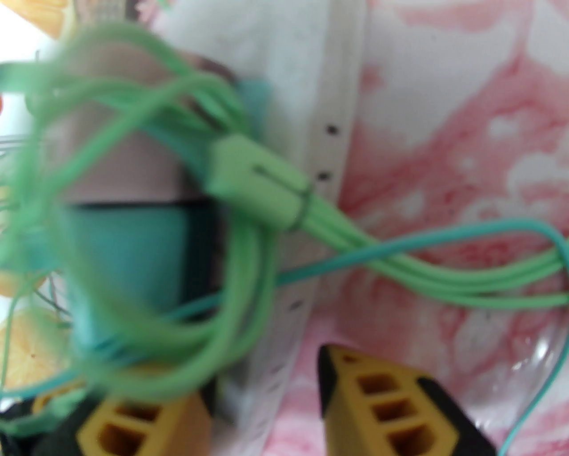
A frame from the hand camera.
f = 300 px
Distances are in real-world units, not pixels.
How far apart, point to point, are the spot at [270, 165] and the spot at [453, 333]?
Approx. 0.076 m

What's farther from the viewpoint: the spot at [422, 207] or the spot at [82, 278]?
The spot at [422, 207]

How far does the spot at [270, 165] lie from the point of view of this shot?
Approx. 0.064 m

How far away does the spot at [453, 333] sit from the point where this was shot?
Approx. 0.073 m

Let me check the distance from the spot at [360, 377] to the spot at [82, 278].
Approx. 0.072 m

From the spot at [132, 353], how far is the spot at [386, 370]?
Approx. 0.068 m

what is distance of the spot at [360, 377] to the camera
Approx. 0.068 m

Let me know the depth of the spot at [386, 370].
Approx. 0.067 m

